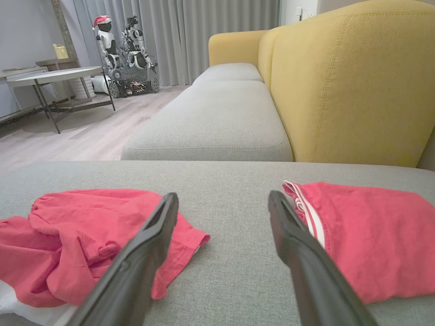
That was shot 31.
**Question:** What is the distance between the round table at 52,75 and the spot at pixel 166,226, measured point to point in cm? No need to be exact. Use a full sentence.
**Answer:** The actual distance between the round table at 52,75 and the spot at pixel 166,226 is close to 244 cm.

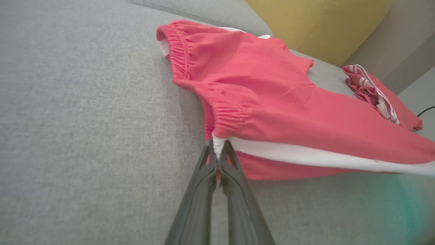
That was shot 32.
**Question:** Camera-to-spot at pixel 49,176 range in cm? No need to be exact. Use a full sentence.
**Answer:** In this image, the depth of the spot at pixel 49,176 is roughly 10 cm.

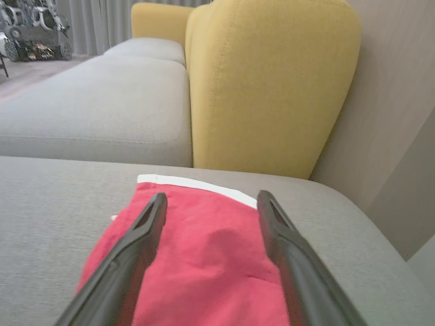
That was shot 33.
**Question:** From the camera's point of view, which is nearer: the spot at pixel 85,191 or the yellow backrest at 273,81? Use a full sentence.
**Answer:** Of the spot at pixel 85,191 and the yellow backrest at 273,81, the shallower in depth is the spot at pixel 85,191.

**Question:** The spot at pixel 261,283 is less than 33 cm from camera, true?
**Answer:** Yes.

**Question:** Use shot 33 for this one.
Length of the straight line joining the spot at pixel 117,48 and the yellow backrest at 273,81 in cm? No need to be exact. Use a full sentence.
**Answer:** The Euclidean distance from the spot at pixel 117,48 to the yellow backrest at 273,81 measures 168 cm.

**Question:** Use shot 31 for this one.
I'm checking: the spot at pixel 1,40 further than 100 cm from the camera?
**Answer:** Yes.

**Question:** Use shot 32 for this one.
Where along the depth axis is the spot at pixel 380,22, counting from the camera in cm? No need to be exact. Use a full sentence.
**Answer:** The spot at pixel 380,22 appears at a camera distance of 61 cm.

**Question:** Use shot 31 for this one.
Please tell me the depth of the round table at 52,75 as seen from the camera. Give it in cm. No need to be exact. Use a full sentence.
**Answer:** Relative to the camera, the round table at 52,75 sits at a depth of 195 cm.

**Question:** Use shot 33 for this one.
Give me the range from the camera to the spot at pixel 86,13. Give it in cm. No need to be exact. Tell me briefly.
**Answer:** The depth of the spot at pixel 86,13 is 297 cm.

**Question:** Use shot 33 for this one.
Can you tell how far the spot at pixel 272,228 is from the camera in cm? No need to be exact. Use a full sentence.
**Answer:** The spot at pixel 272,228 is at a depth of 9 cm.

